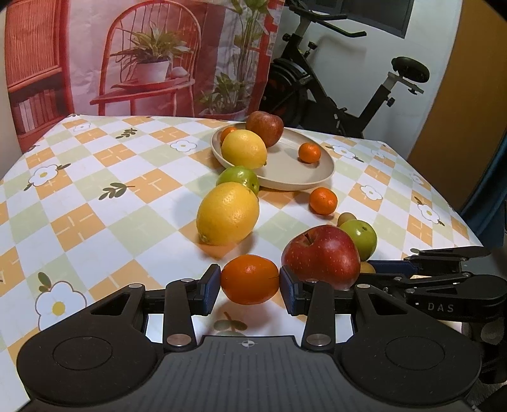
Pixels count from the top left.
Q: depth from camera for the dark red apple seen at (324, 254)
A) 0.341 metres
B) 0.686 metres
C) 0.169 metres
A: C) 0.169 metres
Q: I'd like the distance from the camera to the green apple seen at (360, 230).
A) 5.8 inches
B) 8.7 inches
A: B) 8.7 inches
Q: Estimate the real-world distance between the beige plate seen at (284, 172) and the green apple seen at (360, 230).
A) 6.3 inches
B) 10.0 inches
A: A) 6.3 inches
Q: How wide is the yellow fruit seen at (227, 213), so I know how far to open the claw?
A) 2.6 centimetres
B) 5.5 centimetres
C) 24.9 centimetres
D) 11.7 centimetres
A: B) 5.5 centimetres
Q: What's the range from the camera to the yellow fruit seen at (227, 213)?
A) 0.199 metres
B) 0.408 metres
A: A) 0.199 metres
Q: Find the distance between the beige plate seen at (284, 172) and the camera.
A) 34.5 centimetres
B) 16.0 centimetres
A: A) 34.5 centimetres
